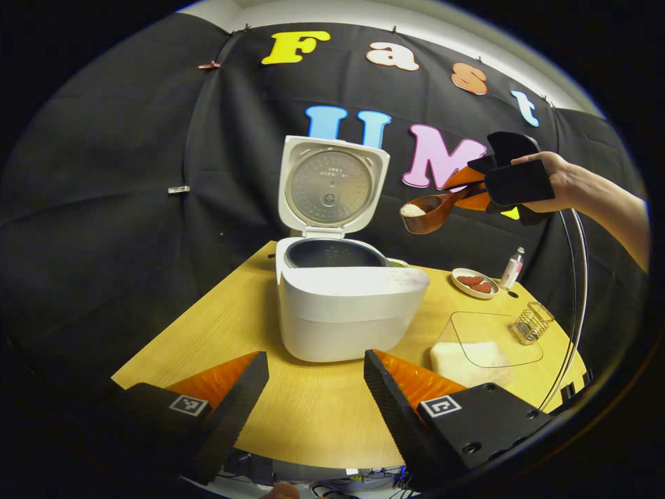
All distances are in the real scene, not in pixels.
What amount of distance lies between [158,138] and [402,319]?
3.215 ft

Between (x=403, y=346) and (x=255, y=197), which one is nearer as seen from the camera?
(x=403, y=346)

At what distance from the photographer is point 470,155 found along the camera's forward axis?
72.7cm

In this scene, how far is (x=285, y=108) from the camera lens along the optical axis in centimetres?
70.7

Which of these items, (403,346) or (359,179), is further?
(359,179)

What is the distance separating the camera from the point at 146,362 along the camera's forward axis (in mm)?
232

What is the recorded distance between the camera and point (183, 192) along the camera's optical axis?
29.52 inches

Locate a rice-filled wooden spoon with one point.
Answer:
[429,211]

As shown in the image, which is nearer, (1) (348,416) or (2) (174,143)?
(1) (348,416)

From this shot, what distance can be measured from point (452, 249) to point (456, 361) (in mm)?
673

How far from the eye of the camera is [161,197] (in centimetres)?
64.6

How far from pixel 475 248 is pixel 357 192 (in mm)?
711

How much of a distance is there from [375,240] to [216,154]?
30.68 inches

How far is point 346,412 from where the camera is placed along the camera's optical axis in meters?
0.25

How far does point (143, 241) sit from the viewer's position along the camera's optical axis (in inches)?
24.01

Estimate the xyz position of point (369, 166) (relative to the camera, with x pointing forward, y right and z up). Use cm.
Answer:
(47.1, 8.8, 21.5)

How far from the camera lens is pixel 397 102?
2.236 feet

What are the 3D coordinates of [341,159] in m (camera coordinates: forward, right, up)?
(0.450, 0.024, 0.225)

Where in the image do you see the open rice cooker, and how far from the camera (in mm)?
[347, 305], 282 mm
